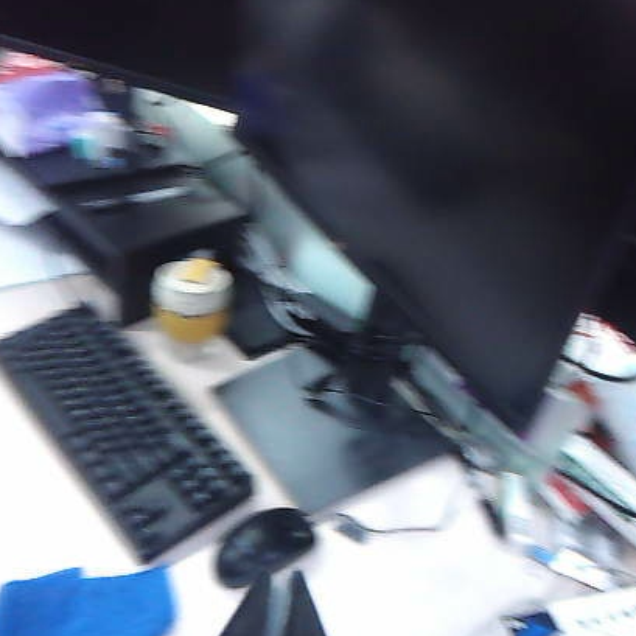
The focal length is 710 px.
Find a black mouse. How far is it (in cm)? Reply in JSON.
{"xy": [271, 538], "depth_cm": 69.3}
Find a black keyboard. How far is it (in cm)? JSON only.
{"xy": [160, 473], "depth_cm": 73.6}
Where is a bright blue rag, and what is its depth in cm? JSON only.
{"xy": [61, 625], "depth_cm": 61.5}
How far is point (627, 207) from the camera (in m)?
0.424
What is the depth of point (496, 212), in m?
0.516
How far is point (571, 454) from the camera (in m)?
0.810
